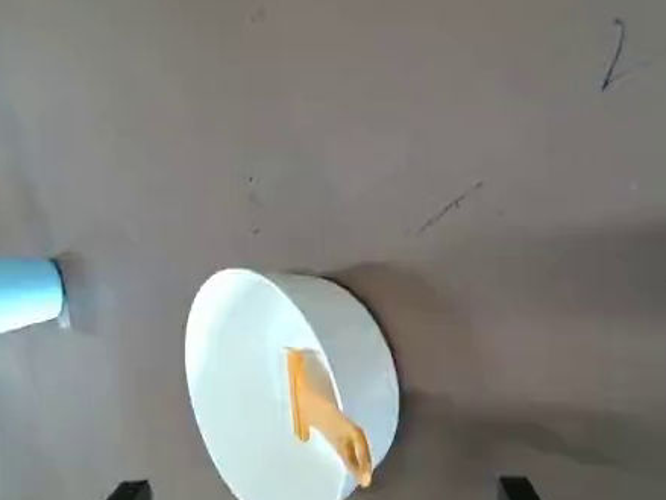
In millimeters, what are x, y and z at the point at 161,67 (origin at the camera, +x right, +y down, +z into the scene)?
(-106, -113, 374)

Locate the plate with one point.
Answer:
(273,403)

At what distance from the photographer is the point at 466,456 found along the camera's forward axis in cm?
23.5

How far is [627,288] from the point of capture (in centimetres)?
18.0

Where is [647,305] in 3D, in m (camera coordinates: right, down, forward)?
(0.097, 0.017, 0.176)

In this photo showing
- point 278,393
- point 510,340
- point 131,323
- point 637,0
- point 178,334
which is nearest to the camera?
point 637,0

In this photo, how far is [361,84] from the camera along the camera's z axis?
9.93 inches

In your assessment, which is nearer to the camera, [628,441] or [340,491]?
[628,441]

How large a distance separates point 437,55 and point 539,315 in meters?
0.104

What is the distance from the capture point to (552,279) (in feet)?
0.650

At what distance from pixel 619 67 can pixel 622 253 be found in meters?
0.057

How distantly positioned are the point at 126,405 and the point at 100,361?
0.176ft

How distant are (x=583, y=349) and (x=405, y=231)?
85 mm

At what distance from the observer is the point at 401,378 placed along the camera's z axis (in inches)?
10.11

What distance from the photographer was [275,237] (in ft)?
1.019

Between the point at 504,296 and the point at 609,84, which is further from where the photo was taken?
the point at 504,296

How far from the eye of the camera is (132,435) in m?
0.490

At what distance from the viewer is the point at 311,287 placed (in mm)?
254
